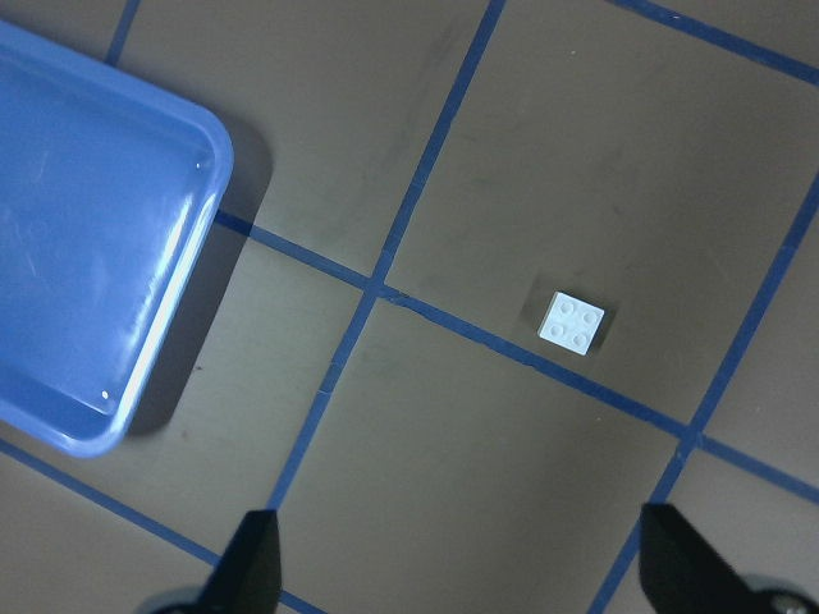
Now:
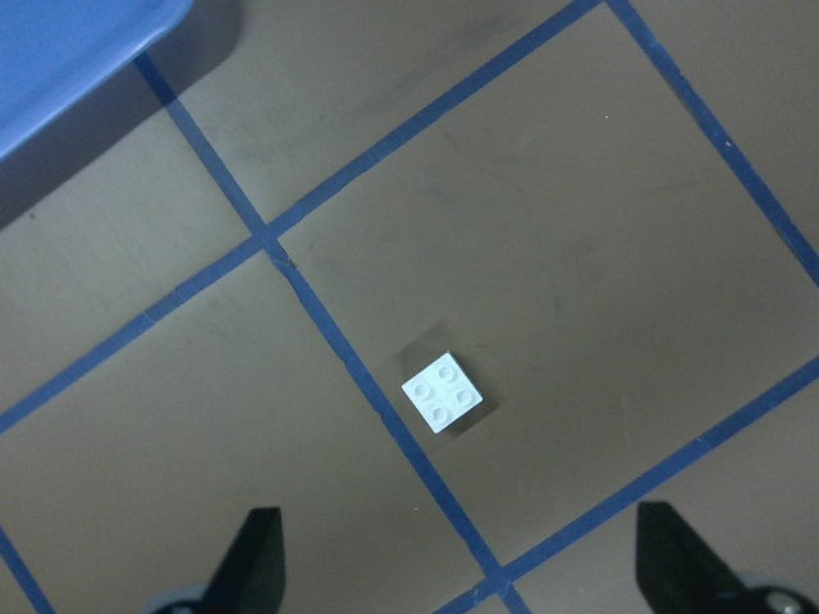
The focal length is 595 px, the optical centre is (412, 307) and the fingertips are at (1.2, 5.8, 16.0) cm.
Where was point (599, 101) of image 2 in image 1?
[560, 44]
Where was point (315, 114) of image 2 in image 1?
[358, 178]
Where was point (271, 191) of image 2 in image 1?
[359, 251]
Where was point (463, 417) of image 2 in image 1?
[597, 332]
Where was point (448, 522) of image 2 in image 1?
[629, 416]
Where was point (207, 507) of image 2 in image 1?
[445, 502]
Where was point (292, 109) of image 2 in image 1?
[339, 184]
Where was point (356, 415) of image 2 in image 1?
[514, 376]
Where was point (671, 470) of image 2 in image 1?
[775, 282]
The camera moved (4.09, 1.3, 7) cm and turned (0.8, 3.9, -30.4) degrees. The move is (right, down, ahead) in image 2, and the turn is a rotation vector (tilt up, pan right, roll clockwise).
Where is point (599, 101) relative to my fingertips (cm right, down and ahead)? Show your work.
Match in image 1: (560, 44)
Lens distortion: small
Corrected for the turn = (560, 44) rotated by (-0.8, -3.9, 30.4) degrees = (626, 156)
Shift in y = 156 - 101 = 55 px
Pixels from centre = 156 - 307 = -151 px
Depth = (focal length * move down - pixels from centre * move ahead) / shift = (595 * 1.3 - (-151) * 7) / 55 = (773.5 - (-1057)) / 55 = 1830.5 / 55 = 33.3 cm
Right of the camera = (x - centre x) * depth / focal length = (599 - 412) * 33.3 / 595 = 10.5 cm
Down from the camera = (y - centre y) * depth / focal length = (101 - 307) * 33.3 / 595 = -11.5 cm
Offset = (right, down, depth) - fingertips = (10.5, -11.5, 33.3) - (1.2, 5.8, 16.0) = (9.3, -17.3, 17.3) cm
Is that point where the fingertips would close? no
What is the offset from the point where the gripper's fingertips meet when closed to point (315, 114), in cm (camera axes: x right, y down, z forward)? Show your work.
Match in image 1: (358, 178)
Lens distortion: small
Corrected for the turn = (358, 178) rotated by (-0.8, -3.9, 30.4) degrees = (390, 166)
Shift in x = 390 - 315 = 75 px
Pixels from centre = 390 - 412 = -22 px
Depth = (focal length * move right - pixels from centre * move ahead) / shift = (595 * 4.09 - (-22) * 7) / 75 = (2433.55 - (-154)) / 75 = 2587.55 / 75 = 34.5 cm
Right of the camera = (x - centre x) * depth / focal length = (315 - 412) * 34.5 / 595 = -5.6 cm
Down from the camera = (y - centre y) * depth / focal length = (114 - 307) * 34.5 / 595 = -11.2 cm
Offset = (right, down, depth) - fingertips = (-5.6, -11.2, 34.5) - (1.2, 5.8, 16.0) = (-6.8, -17.0, 18.5) cm
Is that point where the fingertips would close? no
